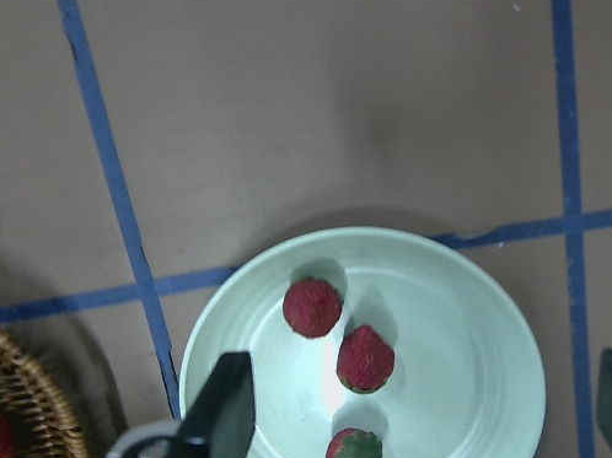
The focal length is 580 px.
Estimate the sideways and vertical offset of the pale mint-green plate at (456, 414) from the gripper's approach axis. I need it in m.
0.027 right, 0.103 down
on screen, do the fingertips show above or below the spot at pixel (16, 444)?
above
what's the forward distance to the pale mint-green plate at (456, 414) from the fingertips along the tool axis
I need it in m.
0.153
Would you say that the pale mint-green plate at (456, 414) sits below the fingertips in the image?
yes
